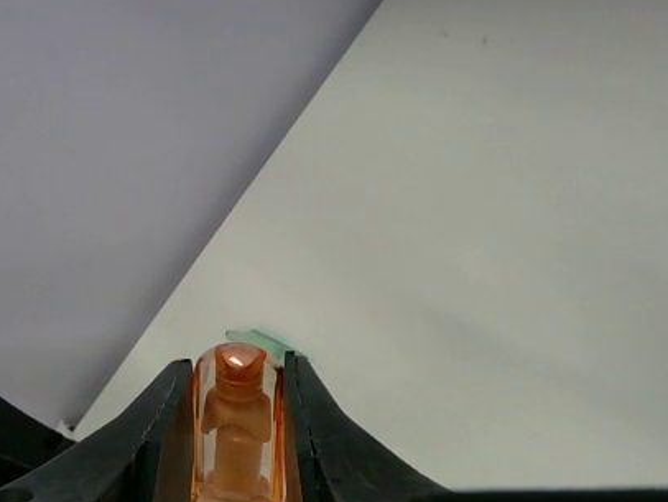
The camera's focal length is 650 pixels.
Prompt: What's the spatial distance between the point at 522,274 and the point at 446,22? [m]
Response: About 0.307 meters

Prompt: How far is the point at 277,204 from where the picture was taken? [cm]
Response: About 65.8 centimeters

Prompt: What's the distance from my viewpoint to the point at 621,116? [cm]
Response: About 47.2 centimeters

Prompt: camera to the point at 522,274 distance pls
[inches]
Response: About 17.7 inches

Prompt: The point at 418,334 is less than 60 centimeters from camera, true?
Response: Yes

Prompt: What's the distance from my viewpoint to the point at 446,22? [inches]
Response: About 25.5 inches

